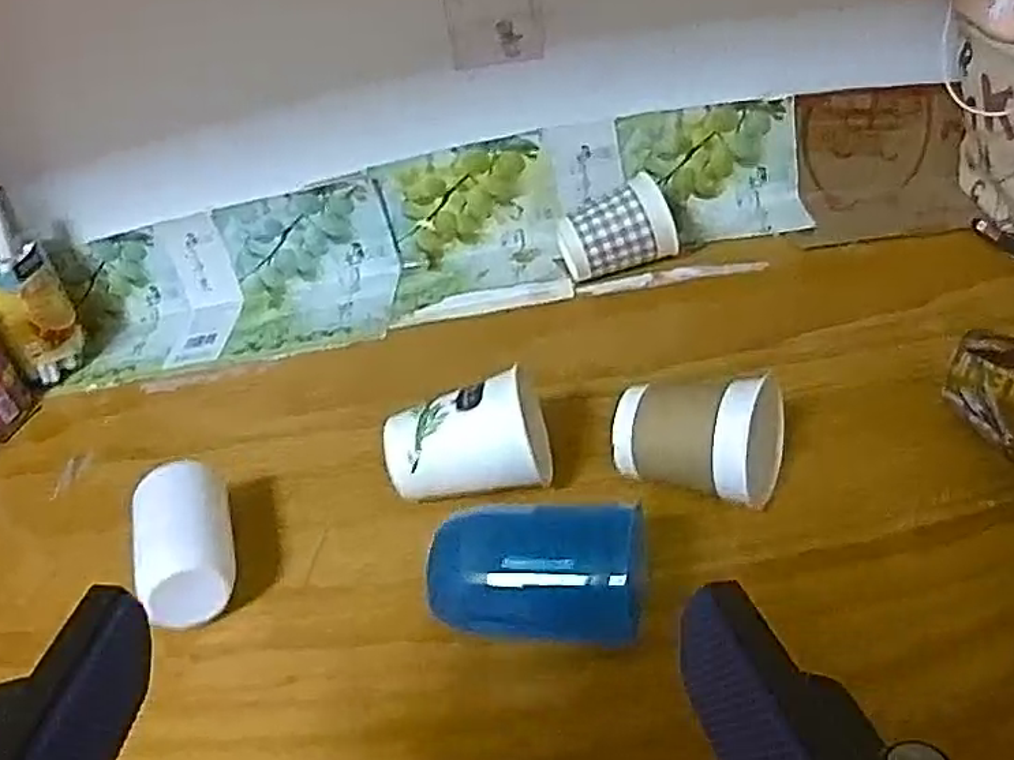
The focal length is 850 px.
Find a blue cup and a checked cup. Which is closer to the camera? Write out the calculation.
Blue cup: at (537, 575), depth ≈ 37.8 cm
Checked cup: at (618, 227), depth ≈ 62.7 cm
Depths: 37.8 < 62.7
Closer: blue cup
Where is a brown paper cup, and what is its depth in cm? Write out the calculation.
Location: (700, 438)
Edges: (698, 381), (698, 493)
Size in pixels = 493 - 381 = 112 px
Real size ≈ 5.9 cm
Depth = focal length × real size / size in pixels = 850 × 5.9 / 112 = 44.8 cm
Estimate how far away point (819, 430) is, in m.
0.467
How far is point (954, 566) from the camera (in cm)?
36.2
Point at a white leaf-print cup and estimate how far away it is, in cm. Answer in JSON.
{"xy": [468, 452], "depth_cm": 46.7}
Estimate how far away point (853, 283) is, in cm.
57.2
